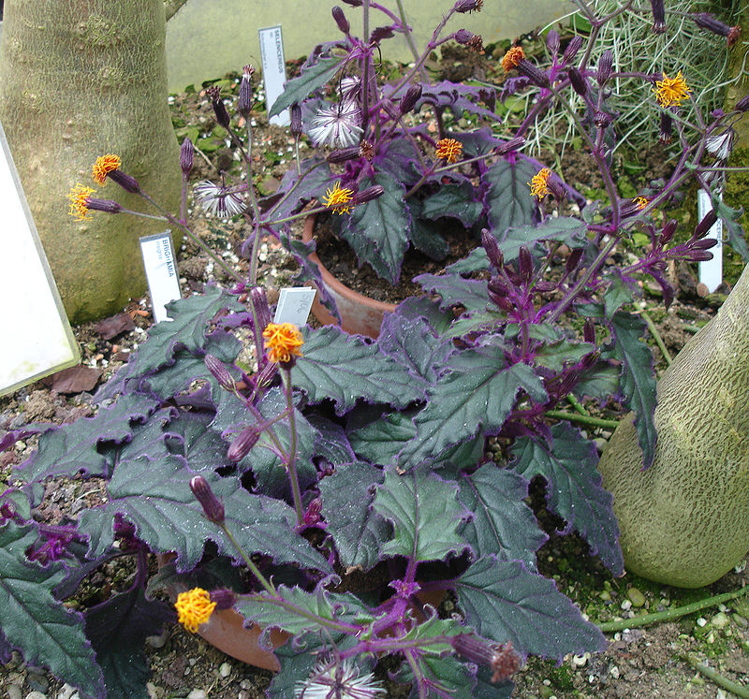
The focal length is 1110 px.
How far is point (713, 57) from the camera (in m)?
1.391
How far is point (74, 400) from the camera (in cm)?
113.4
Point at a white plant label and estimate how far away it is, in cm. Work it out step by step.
Position in the image: (273, 70)
Endpoints: (269, 27), (279, 125)
Size in pixels = sqrt((279 - 269)^2 + (125 - 27)^2) = 99 px
Physical size: about 11.3 cm
Depth = focal length * physical size / size in pixels = 1110 * 11.3 / 99 = 126.7 cm
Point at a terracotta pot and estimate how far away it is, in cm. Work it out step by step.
Position in the image: (233, 633)
Endpoints: (156, 557), (280, 668)
Size in pixels = sqrt((280 - 156)^2 + (668 - 557)^2) = 166 px
Physical size: about 13.6 cm
Depth = focal length * physical size / size in pixels = 1110 * 13.6 / 166 = 90.9 cm
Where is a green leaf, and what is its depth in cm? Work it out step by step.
Position in the image: (524, 610)
Endpoints: (459, 578), (603, 649)
Size in pixels = sqrt((603 - 459)^2 + (649 - 578)^2) = 161 px
Physical size: about 12.4 cm
Depth = focal length * physical size / size in pixels = 1110 * 12.4 / 161 = 85.5 cm
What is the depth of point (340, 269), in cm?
116.8
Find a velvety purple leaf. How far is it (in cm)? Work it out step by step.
Position in the image: (637, 378)
Endpoints: (624, 313), (652, 462)
Size in pixels = sqrt((652 - 624)^2 + (462 - 313)^2) = 152 px
Physical size: about 12.8 cm
Depth = focal length * physical size / size in pixels = 1110 * 12.8 / 152 = 93.5 cm
